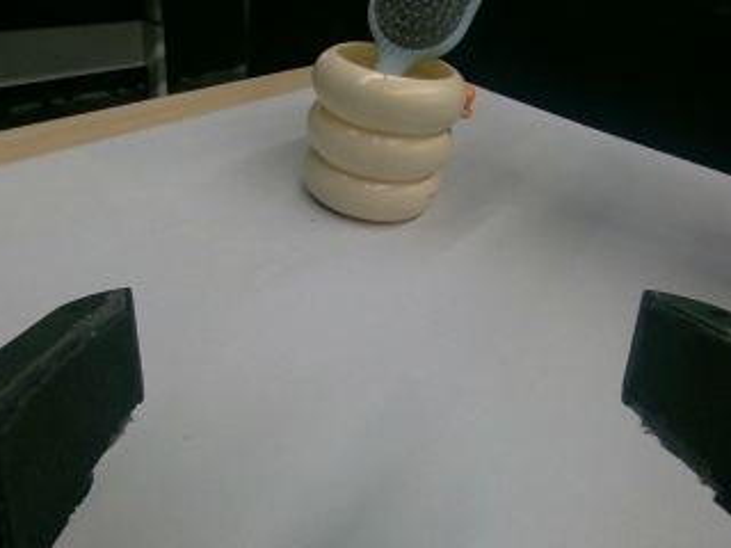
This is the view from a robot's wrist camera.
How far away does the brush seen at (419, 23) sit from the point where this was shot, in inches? It's 12.4 in away.
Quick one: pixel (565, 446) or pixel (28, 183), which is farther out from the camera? I'd go with pixel (28, 183).
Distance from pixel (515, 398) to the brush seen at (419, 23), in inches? About 9.1 in.
